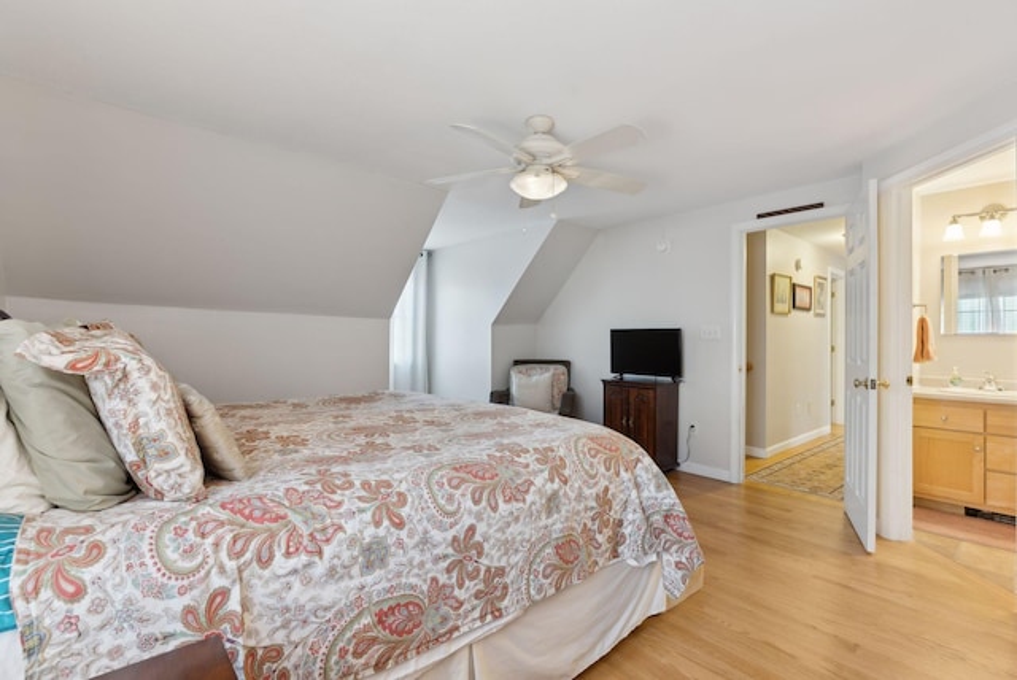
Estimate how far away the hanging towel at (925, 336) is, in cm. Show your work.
Edge pixels: (924, 315), (924, 363)
True span ≈ 35.7 cm
Span in pixels = 363 - 315 = 48 px
Focal length ≈ 470 px
Distance from the camera = focal length * true span / span in pixels = 470 * 35.7 / 48 = 349.6 cm
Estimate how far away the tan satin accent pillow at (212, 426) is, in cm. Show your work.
Edge pixels: (187, 384), (230, 481)
True span ≈ 30.7 cm
Span in pixels = sqrt((230 - 187)^2 + (481 - 384)^2) = 106 px
Distance from the camera = focal length * true span / span in pixels = 470 * 30.7 / 106 = 136.1 cm
